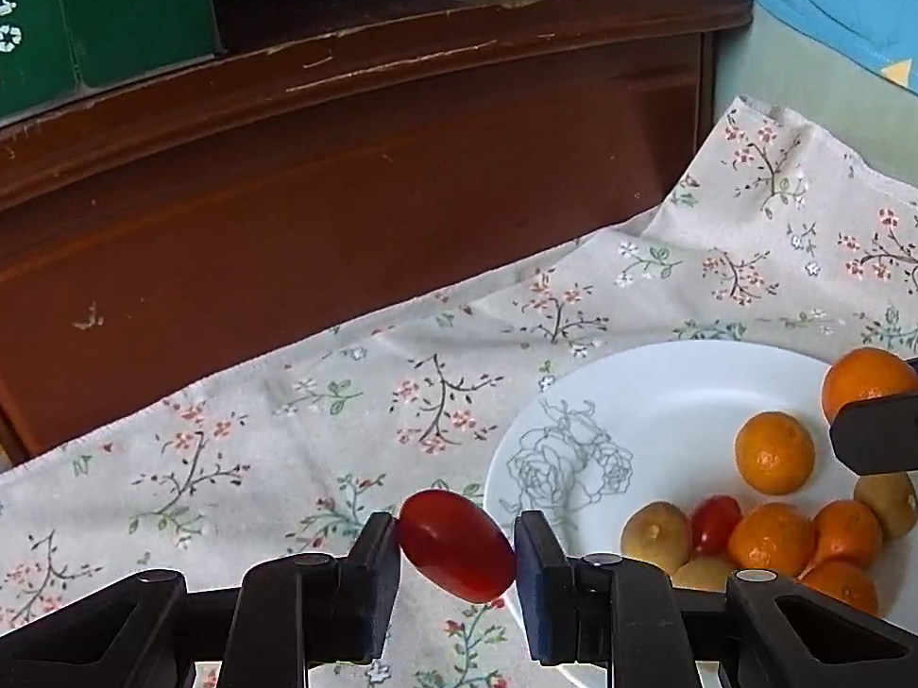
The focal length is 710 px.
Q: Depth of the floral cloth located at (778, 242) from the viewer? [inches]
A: ~15.8 inches
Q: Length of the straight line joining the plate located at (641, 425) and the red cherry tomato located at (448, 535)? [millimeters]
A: ~180 millimeters
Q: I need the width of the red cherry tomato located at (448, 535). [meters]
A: ~0.019 meters
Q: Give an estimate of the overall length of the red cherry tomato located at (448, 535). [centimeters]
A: ~3.0 centimeters
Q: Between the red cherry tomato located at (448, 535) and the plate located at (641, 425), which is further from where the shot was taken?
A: the plate
